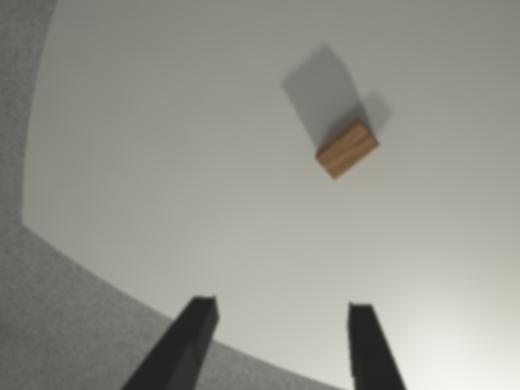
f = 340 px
Say the move that gets the fingers lined up with the block at pixel (346, 149). Answer in inches. Answer in JSON. Use signs: + is right and down.
Answer:
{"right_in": 1.2, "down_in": -0.3}
Is the closest approach of the TCP's axis to the spot at (302, 236) within 2 inches? Answer in JSON.
Answer:
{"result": false}
To get the tool pointing straight at the spot at (454, 22), which way do I go and by how much? Answer in inches. Answer in JSON. Positive means right and down.
Answer:
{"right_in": 4.8, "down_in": -4.5}
If the gripper were to line up with the spot at (103, 198), would it shift left or right? Answer in JSON.
Answer:
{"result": "left"}
